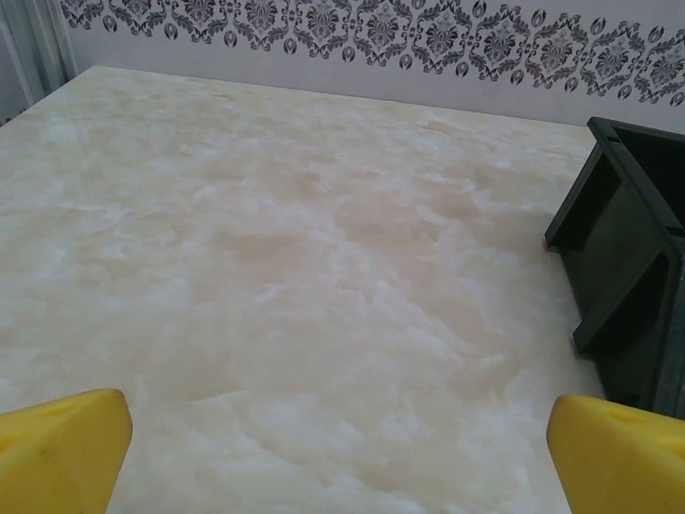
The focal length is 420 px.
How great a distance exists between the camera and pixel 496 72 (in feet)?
1.433

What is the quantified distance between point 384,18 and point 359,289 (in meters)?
0.308

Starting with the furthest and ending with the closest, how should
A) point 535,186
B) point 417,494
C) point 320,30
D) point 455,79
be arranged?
1. point 455,79
2. point 320,30
3. point 535,186
4. point 417,494

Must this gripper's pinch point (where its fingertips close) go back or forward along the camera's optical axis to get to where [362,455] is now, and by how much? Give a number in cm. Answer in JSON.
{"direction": "forward", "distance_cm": 7.0}

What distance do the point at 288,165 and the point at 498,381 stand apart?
8.54 inches

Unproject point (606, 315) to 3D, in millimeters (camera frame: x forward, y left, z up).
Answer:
(195, -126, -26)

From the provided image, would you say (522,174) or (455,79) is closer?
(522,174)

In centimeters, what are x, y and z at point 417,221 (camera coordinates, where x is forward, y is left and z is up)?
(29.1, -5.7, 2.7)

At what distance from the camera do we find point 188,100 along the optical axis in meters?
0.400

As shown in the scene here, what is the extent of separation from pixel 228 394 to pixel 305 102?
13.10 inches

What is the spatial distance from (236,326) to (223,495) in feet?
0.253

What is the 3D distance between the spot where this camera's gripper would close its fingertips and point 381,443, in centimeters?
8.6

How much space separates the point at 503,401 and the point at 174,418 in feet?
0.465

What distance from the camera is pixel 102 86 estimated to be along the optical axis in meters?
0.403

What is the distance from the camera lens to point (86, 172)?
28.9 centimetres

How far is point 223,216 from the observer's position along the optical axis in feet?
0.881

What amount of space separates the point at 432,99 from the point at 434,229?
23.4 centimetres

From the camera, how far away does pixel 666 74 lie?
43.4 centimetres

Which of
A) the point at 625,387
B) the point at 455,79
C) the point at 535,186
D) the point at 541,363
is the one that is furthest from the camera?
the point at 455,79

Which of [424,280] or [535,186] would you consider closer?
[424,280]

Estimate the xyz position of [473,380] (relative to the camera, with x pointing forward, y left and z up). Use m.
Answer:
(0.196, -0.064, -0.056)

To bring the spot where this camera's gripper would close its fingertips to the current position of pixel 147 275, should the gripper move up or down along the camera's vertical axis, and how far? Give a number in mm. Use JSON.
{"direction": "up", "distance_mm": 26}

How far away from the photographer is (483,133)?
0.422 metres

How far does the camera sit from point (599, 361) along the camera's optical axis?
20.5cm

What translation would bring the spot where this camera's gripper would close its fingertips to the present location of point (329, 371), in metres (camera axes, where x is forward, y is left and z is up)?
(0.097, 0.004, -0.016)

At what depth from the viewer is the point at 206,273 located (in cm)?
22.8
